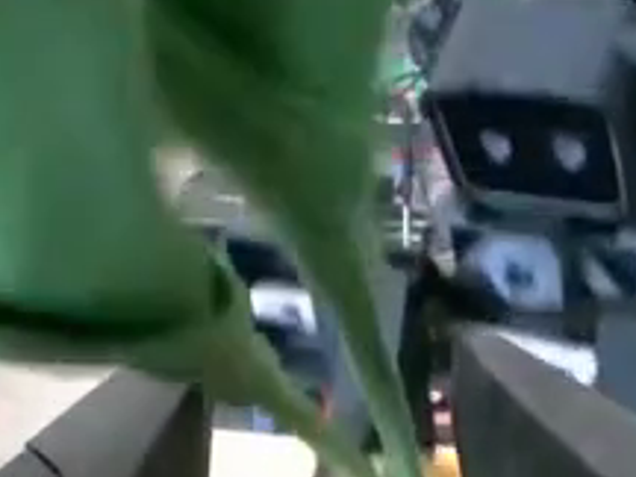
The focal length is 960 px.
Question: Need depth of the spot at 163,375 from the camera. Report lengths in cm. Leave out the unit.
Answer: 8.8

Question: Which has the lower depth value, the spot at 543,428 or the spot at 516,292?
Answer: spot at 543,428

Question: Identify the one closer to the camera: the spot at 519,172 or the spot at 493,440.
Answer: spot at 493,440

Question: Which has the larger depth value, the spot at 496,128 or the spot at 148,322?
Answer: spot at 496,128

